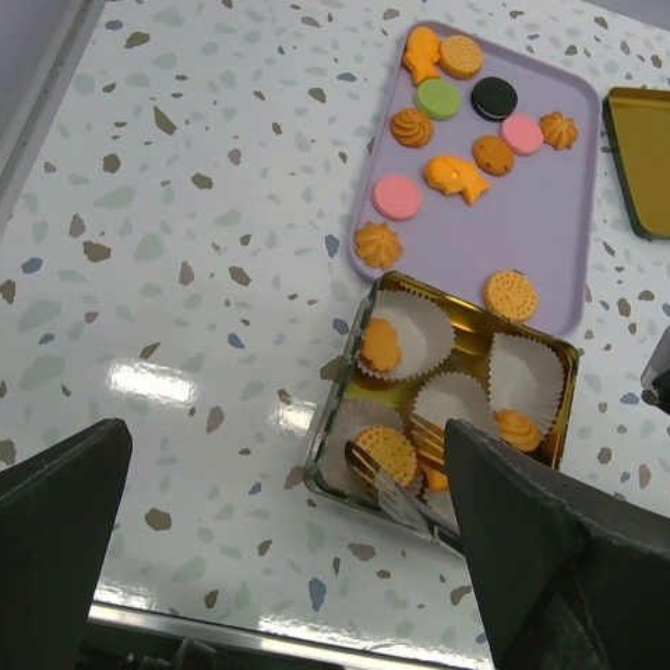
The lilac tray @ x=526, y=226, left or right of the fingertips, and how much? A rough figure will do.
Right: 21 centimetres.

How far should the end effector advance along its axis to be level with the lilac tray? A rough figure will do.
Approximately 34 centimetres.

How far to the side of the end effector does the orange cookie @ x=508, y=293 lie? A rough figure will do.
Right: 18 centimetres.

how far ahead along the gripper direction is the orange cookie @ x=508, y=293
A rough figure will do.
Approximately 26 centimetres.

